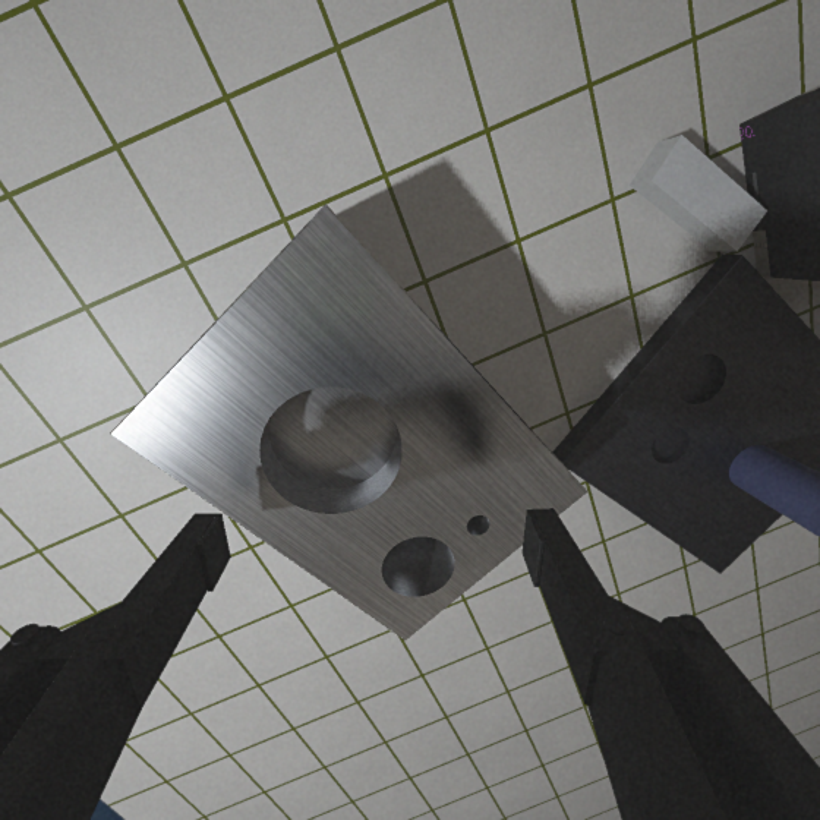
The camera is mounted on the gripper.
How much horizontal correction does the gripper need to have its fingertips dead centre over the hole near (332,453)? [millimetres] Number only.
20
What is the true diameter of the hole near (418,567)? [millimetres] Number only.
29
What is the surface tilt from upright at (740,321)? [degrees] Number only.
90
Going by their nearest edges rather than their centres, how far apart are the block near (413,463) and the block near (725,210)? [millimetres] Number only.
100
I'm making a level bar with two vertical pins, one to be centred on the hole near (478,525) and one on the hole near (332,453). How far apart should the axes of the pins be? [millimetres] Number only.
62
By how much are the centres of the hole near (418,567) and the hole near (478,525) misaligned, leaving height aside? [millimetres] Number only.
29
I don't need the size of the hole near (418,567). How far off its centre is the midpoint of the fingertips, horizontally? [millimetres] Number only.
40
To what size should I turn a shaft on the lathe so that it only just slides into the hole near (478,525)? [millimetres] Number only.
9
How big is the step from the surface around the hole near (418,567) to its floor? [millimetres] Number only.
27
